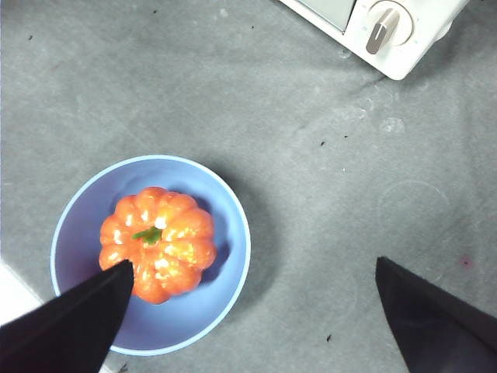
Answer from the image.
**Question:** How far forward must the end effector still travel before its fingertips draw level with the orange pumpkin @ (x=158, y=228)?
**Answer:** ~4.3 inches

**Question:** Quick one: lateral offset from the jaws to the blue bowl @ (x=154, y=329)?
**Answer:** left: 2.9 inches

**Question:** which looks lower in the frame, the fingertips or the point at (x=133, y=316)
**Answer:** the point at (x=133, y=316)

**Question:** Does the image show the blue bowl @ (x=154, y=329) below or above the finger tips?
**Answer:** below

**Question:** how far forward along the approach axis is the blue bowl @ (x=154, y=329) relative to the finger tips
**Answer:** ~3.7 inches

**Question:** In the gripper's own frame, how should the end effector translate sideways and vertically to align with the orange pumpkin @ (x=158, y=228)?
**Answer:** left: 2.6 inches and down: 1.7 inches

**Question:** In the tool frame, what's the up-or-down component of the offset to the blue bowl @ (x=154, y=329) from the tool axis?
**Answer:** down: 4.5 inches

